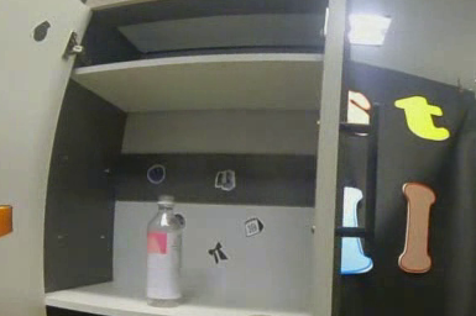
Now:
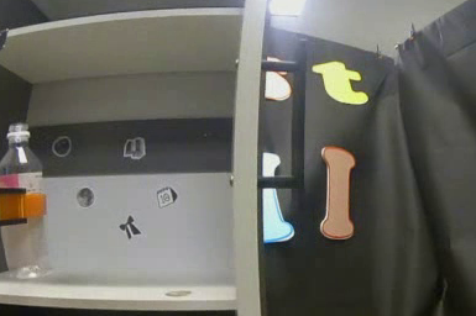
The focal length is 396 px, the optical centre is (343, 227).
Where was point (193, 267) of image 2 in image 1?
[275, 294]
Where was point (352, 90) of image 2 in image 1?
[434, 126]
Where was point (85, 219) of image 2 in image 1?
[176, 242]
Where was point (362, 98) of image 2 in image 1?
[444, 134]
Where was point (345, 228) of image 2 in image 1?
[422, 263]
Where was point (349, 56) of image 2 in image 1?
[430, 90]
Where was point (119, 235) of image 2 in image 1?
[207, 259]
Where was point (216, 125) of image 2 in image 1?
[302, 161]
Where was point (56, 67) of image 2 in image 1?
[150, 99]
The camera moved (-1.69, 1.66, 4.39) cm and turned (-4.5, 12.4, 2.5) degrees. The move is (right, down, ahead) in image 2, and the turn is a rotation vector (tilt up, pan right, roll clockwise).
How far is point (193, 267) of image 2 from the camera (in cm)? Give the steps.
In image 1: (275, 294)
Lens distortion: too large to triangulate
Depth ≈ 78.2 cm
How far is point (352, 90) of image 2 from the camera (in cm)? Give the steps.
In image 1: (434, 126)
Lens distortion: too large to triangulate
Depth ≈ 137.0 cm
